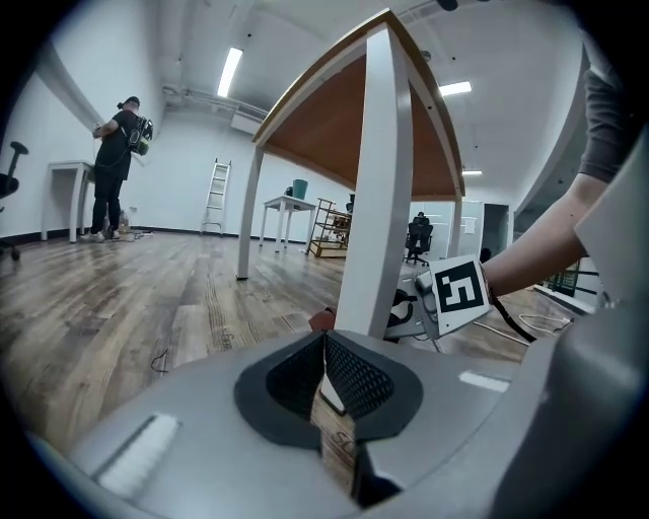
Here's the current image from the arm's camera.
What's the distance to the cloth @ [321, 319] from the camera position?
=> 25.1 cm
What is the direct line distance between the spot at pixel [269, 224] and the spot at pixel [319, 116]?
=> 395.1 cm
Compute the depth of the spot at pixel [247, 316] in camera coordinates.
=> 41.8 cm
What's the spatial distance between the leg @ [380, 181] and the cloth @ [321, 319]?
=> 22.4 cm
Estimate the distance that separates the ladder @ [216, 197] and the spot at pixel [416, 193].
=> 397.3 cm
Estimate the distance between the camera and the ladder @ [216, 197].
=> 310.6 cm
